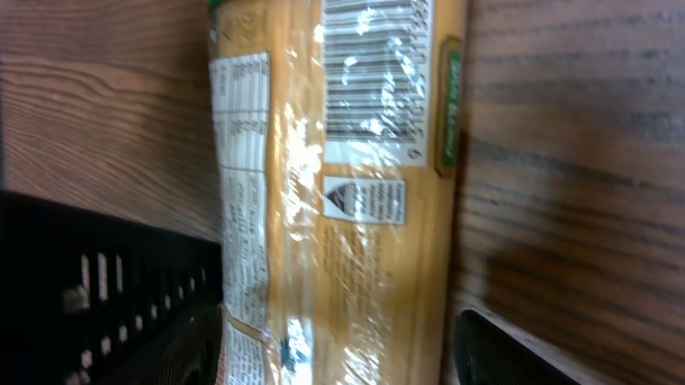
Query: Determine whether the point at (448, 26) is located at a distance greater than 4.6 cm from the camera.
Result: yes
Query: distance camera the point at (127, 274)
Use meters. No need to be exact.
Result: It's about 0.10 m away.
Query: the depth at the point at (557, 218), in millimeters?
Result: About 94 mm.
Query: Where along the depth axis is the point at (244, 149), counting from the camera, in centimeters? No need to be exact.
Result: The camera is 10 cm from the point at (244, 149).
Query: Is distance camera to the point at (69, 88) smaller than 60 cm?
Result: yes
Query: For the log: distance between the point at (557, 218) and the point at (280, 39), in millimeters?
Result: Roughly 85 mm in a straight line.
